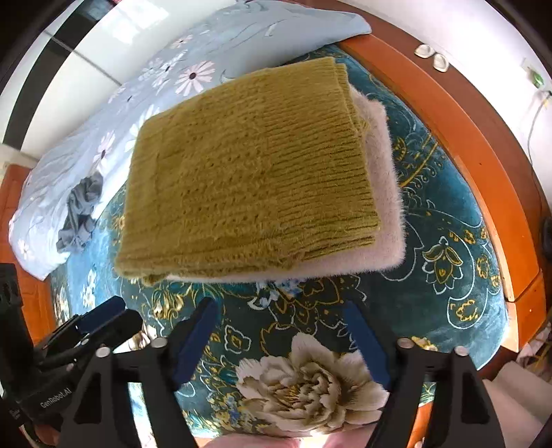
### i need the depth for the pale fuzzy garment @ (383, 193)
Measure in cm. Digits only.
16.1

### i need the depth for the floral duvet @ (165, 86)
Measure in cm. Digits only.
45.9

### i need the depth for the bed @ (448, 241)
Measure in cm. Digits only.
25.6

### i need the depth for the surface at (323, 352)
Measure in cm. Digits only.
29.7

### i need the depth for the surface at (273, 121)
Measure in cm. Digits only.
16.1

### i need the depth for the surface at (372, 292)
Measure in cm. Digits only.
28.7

